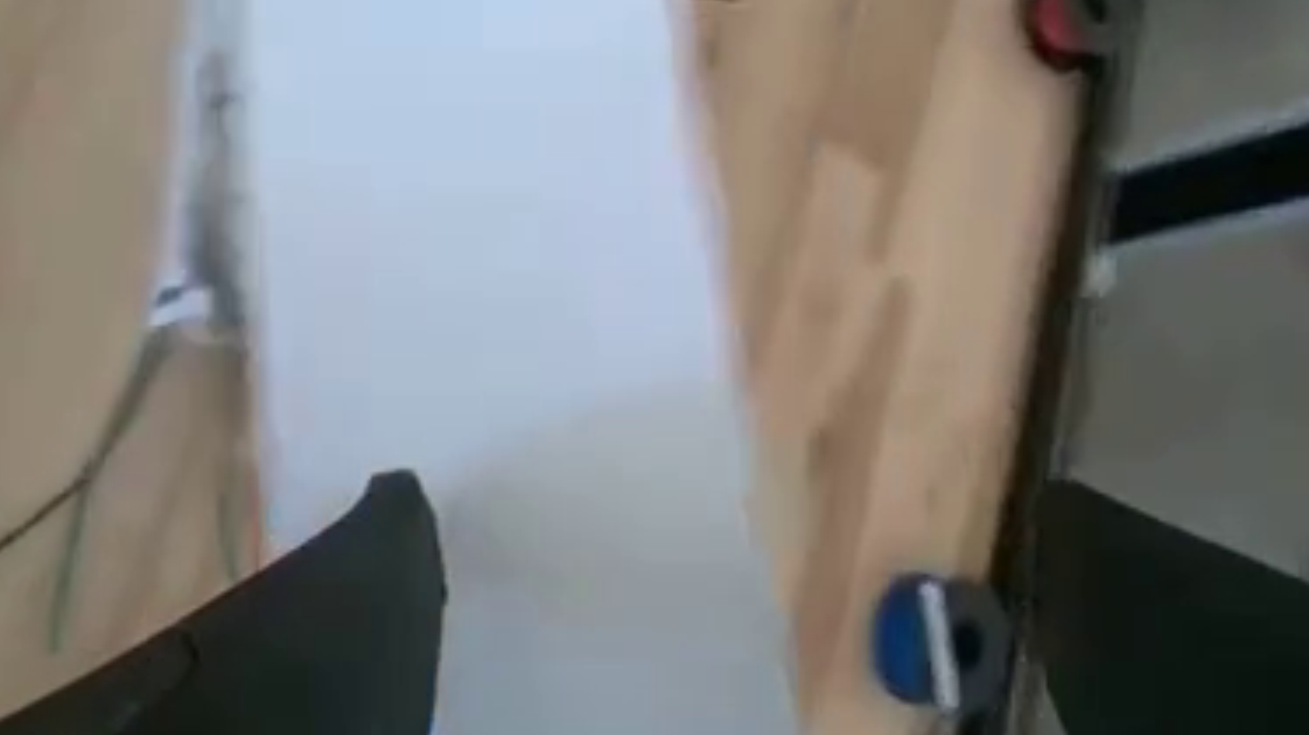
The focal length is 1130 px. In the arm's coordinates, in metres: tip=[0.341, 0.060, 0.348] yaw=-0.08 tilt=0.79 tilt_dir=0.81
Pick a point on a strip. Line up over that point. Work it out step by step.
Strip: at (477, 267)
Spot straight below the gripper: (138, 579)
Error right in the image: about -0.019 m, ignoring height (the point only appears right of the landing spot because of the viewpoint)
Error up in the image: about 0.029 m
Image right, in the arm's axes = (cos(yaw), sin(yaw)) = (cos(-0.08), sin(-0.08)) = (0.997, -0.080)
Image up, in the arm's axes = (-sin(yaw), cos(yaw)) = (0.080, 0.997)
Move = error right * image right + error up * image up = -0.019 * (0.997, -0.080) + 0.029 * (0.080, 0.997) = (-0.017, 0.030) m
New position = tip + move = (0.341, 0.060) + (-0.017, 0.030) = (0.324, 0.090) m
Length of the move = sqrt((-0.017)^2 + 0.030^2) = 0.034 m
Lined up already (within 0.02 m)? 0.034 >= 0.02, so no
